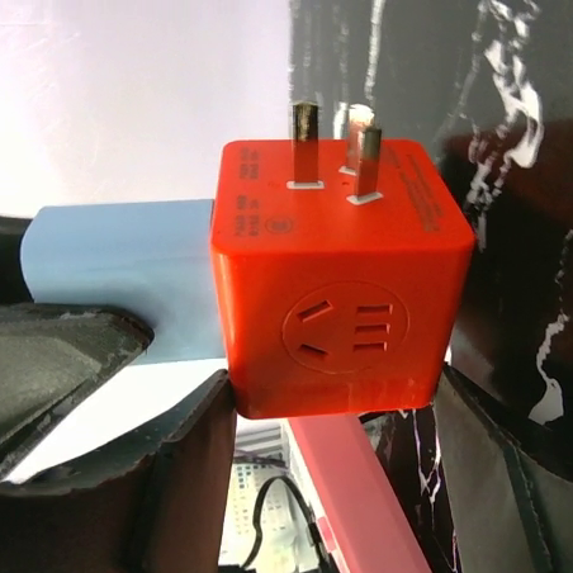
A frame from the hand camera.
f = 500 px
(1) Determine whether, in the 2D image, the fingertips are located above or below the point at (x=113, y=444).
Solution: Above.
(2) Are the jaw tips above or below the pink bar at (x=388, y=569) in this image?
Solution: Above.
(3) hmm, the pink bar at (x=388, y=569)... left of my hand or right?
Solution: Right.
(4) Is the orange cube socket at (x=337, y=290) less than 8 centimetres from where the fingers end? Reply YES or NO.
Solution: YES.
